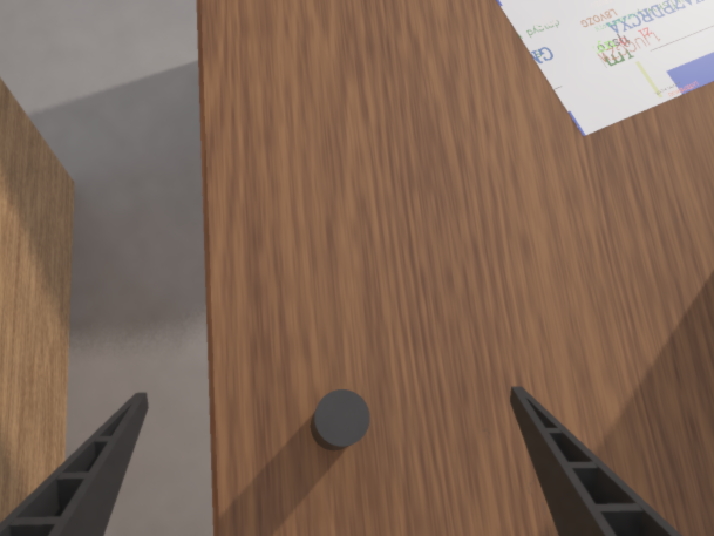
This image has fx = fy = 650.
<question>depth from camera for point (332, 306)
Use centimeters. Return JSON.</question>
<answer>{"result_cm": 22.2}</answer>
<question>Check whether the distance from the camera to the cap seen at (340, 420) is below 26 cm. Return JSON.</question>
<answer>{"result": true}</answer>
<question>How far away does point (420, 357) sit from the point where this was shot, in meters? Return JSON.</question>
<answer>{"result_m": 0.220}</answer>
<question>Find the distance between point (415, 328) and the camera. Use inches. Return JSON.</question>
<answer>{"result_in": 8.8}</answer>
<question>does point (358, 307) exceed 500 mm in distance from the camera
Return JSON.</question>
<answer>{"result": false}</answer>
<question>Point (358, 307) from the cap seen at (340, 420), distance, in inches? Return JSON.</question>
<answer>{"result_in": 2.0}</answer>
